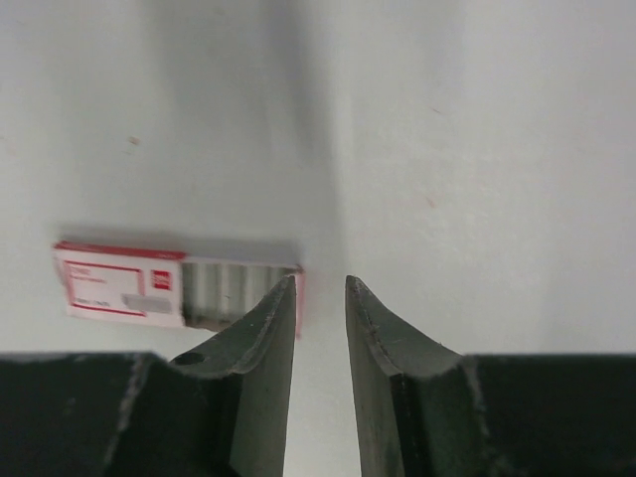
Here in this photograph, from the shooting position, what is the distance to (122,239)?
200 mm

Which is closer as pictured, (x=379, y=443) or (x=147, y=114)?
(x=379, y=443)

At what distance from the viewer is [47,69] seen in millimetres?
177

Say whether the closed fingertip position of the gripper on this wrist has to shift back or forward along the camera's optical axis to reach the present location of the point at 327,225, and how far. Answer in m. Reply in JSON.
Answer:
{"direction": "forward", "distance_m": 0.038}

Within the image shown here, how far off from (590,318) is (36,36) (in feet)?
0.96

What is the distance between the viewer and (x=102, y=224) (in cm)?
19.9

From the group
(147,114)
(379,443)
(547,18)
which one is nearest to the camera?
(379,443)

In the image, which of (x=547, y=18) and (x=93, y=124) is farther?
(x=93, y=124)

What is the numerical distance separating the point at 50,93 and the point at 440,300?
212 mm

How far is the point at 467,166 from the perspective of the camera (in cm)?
17.3

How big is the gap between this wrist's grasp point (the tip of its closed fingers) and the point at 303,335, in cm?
6.8

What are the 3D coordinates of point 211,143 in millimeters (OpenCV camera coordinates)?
(-52, -45, 180)

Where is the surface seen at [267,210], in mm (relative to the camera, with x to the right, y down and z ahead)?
(-26, -15, 188)

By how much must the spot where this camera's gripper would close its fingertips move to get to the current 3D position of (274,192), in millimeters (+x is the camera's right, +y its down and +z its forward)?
(-21, -40, 36)

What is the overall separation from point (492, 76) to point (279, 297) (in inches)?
5.03

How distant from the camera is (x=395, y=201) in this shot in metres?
0.18

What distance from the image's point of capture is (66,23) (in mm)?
170

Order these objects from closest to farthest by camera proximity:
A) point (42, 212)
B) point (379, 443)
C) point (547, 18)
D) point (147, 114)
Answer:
point (379, 443) < point (547, 18) < point (147, 114) < point (42, 212)

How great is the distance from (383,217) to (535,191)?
0.226 feet

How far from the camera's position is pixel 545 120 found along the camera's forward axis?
164 mm

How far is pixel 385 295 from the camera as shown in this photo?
0.645 ft

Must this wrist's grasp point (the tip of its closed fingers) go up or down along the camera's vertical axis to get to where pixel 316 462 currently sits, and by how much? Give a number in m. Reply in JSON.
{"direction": "down", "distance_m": 0.119}

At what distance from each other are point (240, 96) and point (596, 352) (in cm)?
21.5

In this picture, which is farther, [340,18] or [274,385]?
[340,18]

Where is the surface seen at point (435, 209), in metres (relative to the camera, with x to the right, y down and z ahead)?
(0.053, -0.015, 0.181)

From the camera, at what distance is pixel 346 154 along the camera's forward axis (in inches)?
6.94

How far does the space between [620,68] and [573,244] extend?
0.08 meters
